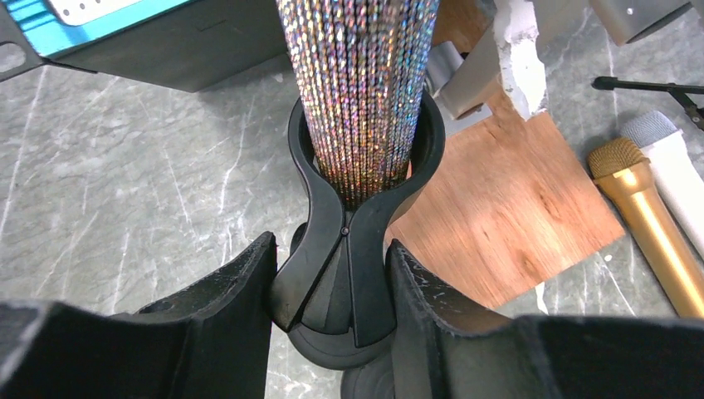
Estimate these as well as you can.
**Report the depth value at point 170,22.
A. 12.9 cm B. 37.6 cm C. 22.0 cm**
A

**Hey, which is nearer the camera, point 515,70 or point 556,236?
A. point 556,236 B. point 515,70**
B

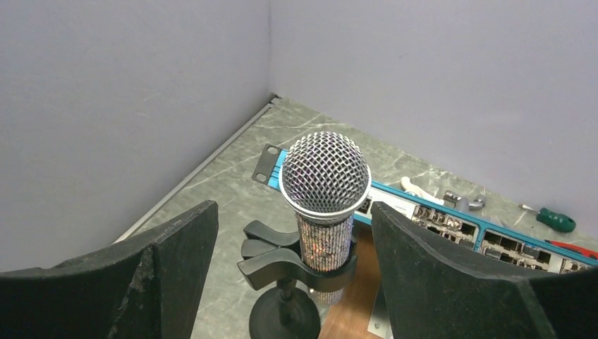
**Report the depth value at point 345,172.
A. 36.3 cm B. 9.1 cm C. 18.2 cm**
C

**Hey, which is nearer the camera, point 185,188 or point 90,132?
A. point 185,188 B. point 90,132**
B

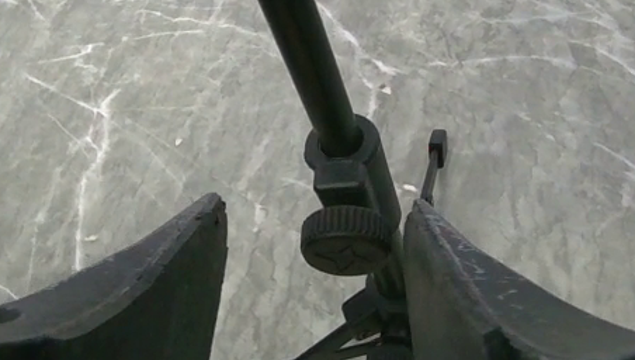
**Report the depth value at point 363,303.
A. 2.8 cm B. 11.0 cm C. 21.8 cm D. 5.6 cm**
C

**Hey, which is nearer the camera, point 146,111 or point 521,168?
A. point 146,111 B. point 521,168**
B

